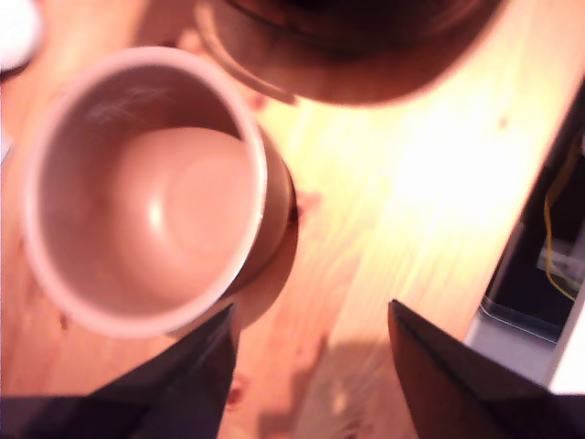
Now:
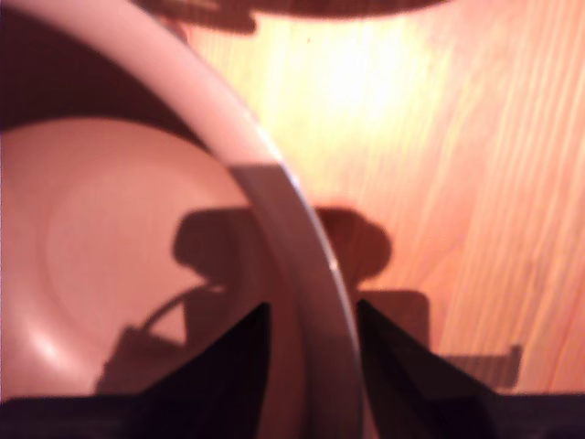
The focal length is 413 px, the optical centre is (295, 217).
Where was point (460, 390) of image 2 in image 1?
on the gripper
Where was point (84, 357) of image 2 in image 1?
[166, 241]
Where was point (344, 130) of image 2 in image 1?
[323, 158]
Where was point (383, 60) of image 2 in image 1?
[350, 129]
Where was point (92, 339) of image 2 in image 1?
[173, 235]
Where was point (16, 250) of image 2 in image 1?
[156, 179]
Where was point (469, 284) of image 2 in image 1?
[368, 254]
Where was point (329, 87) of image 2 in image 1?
[321, 136]
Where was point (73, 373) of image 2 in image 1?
[158, 246]
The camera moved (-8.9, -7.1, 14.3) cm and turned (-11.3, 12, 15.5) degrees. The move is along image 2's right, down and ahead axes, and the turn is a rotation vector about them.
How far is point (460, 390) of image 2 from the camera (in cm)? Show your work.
Same point in image 1: it moves with the camera, so can't triangulate
Depth ~ 7.9 cm
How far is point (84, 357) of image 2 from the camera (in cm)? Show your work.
Same point in image 1: (166, 241)
Lens distortion: small
Without the rotation = (166, 241) rotated by (11.3, -12, -15.5) degrees = (65, 208)
Disparity in y = 208 - 357 = -149 px
Pixels from centre = 208 - 217 = -9 px
Depth = (focal length * move down - pixels from centre * move ahead) / disparity = (413 * (-7.1) - (-9) * 14.3) / (-149) = (-2932.3 - (-128.7)) / (-149) = -2803.6 / (-149) = 18.8 cm
